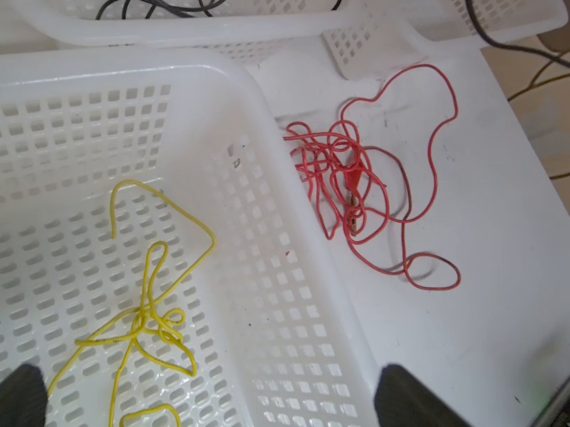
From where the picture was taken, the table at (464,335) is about 412 millimeters away.
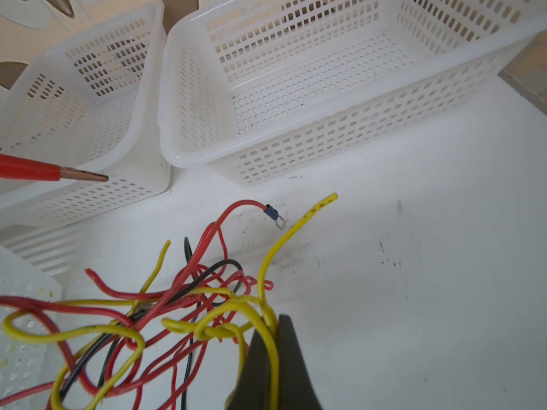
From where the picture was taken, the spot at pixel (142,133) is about 224 millimeters away.
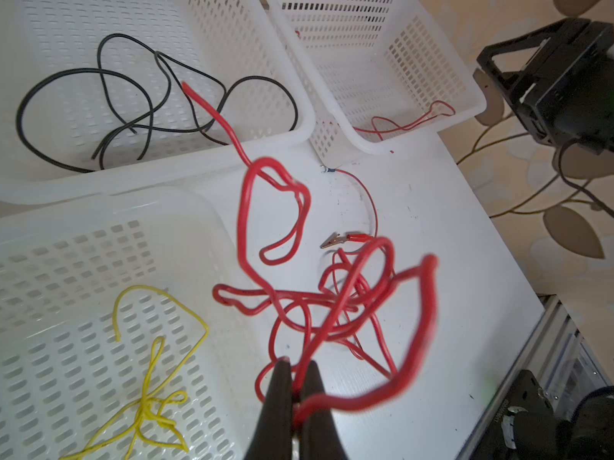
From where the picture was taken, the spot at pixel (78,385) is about 199 millimeters away.
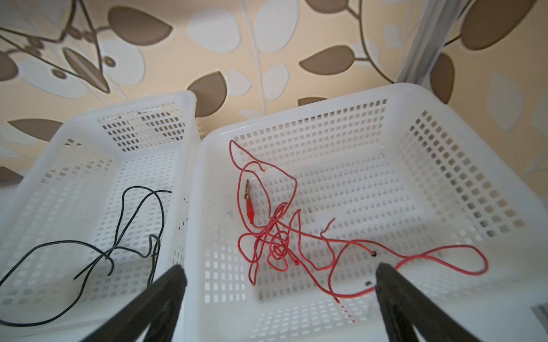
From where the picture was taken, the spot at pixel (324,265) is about 270 millimeters away.
